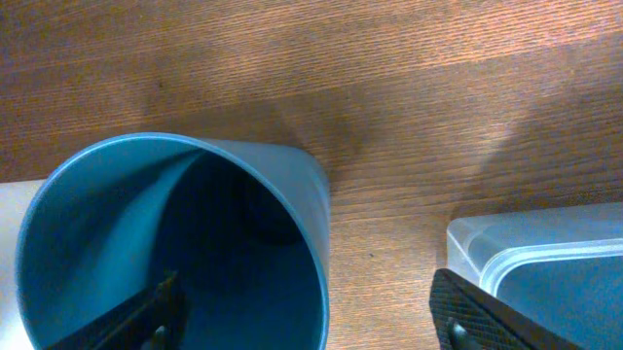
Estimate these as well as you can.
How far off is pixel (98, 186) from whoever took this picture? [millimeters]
Depth: 103 millimeters.
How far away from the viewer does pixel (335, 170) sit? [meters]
I'd estimate 0.243 meters.
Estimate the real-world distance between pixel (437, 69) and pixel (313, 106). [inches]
About 3.7 inches apart.
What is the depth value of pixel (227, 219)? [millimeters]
Pixel (227, 219) sits about 222 millimeters away.
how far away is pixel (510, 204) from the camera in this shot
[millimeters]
Approximately 229 millimeters.
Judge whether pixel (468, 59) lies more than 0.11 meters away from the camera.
yes
